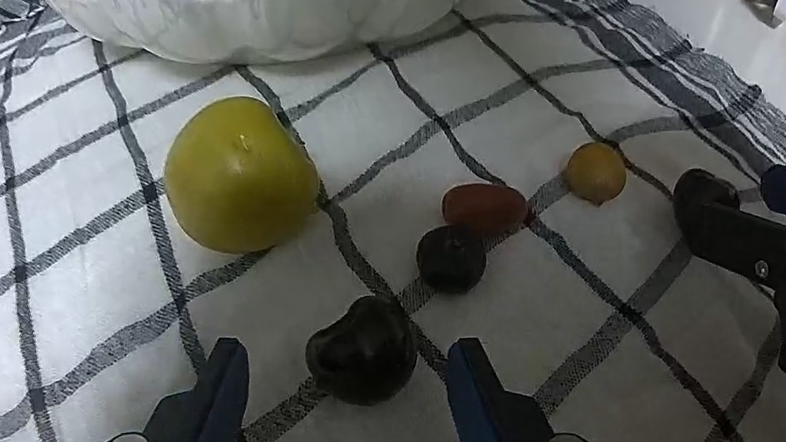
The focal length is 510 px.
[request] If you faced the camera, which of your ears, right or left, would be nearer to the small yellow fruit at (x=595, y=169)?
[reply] left
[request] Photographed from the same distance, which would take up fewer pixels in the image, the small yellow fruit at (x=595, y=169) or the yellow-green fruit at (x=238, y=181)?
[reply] the small yellow fruit
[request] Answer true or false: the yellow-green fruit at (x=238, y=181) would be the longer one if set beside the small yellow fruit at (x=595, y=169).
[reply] true
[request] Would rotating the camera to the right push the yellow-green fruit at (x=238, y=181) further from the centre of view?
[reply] yes
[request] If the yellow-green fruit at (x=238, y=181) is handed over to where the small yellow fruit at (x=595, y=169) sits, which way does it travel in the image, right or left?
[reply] right
